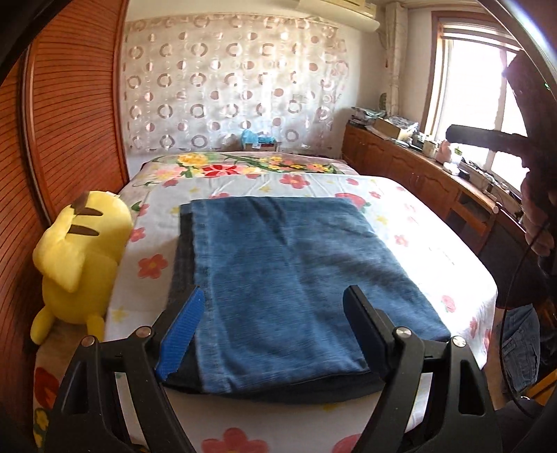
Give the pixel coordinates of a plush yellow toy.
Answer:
(80, 258)

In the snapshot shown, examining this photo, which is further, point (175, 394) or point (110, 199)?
point (110, 199)

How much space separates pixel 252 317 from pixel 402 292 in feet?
0.55

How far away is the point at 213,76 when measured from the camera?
1.48 meters

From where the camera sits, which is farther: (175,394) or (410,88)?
(410,88)

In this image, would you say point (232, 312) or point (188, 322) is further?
point (232, 312)

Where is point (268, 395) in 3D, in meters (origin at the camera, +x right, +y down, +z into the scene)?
(-0.003, 0.125, 0.134)

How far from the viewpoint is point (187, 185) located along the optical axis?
40.4cm

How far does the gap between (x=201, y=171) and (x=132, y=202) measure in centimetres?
48.5

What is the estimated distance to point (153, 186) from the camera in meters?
0.83

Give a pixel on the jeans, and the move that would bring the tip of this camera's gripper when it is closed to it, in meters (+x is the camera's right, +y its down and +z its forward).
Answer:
[285,279], offset (0.014, 0.012, 0.090)

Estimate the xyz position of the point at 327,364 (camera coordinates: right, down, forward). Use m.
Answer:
(0.040, 0.098, 0.137)

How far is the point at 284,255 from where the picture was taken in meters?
0.24

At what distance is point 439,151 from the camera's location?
4.099 feet

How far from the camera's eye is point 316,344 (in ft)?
0.52

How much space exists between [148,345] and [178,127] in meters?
2.10

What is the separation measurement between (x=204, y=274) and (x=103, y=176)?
97.0cm

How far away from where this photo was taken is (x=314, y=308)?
19.5 centimetres

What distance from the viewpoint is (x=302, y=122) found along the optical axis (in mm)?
1917
